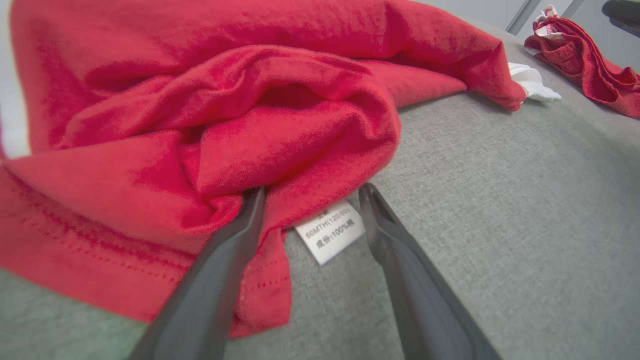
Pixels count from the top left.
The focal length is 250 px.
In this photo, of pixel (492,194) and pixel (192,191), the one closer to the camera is pixel (192,191).
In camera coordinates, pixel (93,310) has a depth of 2.6 inches.
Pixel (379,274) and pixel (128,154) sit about 3.7 inches from each other.
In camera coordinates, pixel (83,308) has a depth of 2.6 inches.
